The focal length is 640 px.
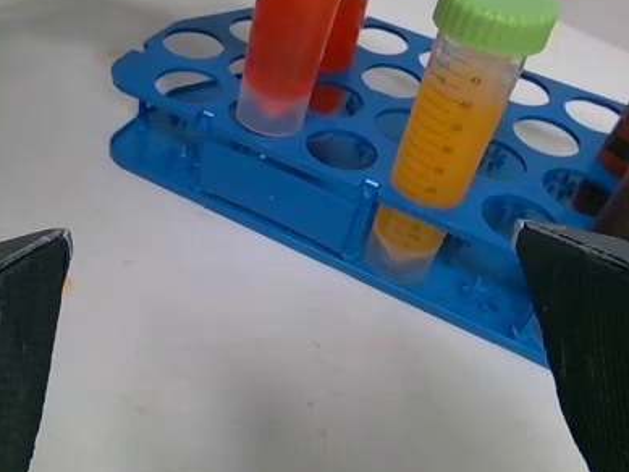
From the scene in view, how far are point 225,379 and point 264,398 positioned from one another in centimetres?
1.5

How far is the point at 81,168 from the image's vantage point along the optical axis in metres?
0.274

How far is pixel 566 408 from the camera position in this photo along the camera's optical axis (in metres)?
0.091

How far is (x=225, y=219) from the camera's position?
27.1 cm

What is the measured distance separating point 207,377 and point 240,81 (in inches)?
4.93

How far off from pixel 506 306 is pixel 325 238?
0.074 metres

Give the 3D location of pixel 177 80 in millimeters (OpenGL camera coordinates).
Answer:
(-61, 70, -278)

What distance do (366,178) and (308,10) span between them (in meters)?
0.063

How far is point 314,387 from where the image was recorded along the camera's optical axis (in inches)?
8.78

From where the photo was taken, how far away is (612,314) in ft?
0.266

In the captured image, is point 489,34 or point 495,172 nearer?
point 489,34

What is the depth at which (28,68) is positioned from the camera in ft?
1.036

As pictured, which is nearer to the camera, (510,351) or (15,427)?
(15,427)

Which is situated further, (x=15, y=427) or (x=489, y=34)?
(x=489, y=34)

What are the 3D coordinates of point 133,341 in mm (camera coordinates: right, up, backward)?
(-63, -37, -219)

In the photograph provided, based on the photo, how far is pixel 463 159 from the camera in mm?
216

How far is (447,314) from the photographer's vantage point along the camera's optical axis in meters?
0.251

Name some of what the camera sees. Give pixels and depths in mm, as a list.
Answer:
- orange-yellow tube (453, 110): 204 mm
